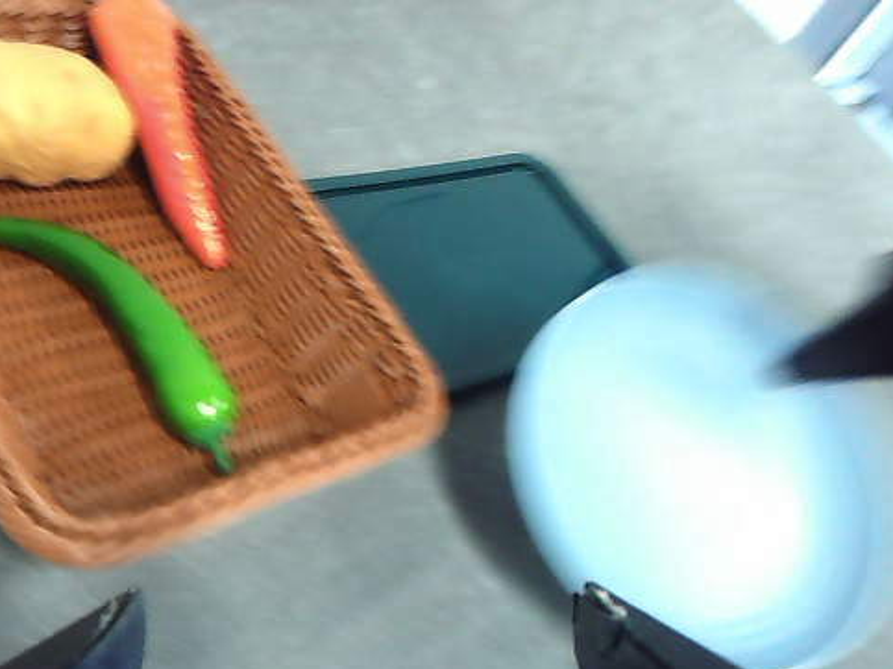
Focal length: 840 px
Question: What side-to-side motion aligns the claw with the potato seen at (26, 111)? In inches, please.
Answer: left by 5.9 inches

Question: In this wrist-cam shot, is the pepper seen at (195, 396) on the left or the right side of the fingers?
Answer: left

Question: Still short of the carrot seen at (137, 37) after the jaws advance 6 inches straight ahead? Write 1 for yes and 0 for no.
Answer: 1

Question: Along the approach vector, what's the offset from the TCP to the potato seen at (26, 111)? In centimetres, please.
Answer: 28.8 centimetres

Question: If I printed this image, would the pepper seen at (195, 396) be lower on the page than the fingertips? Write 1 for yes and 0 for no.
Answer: 0

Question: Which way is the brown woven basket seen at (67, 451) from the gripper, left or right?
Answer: left

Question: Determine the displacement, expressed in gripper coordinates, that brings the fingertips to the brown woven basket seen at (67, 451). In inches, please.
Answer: left by 4.9 inches, down by 2.1 inches and forward by 8.4 inches

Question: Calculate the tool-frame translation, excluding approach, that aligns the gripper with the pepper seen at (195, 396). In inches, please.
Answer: left by 2.8 inches and down by 1.3 inches

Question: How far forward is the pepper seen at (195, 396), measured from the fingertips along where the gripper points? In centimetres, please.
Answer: 22.1 centimetres

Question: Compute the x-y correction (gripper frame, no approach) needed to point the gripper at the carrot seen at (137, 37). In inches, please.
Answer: left by 4.3 inches and up by 4.5 inches

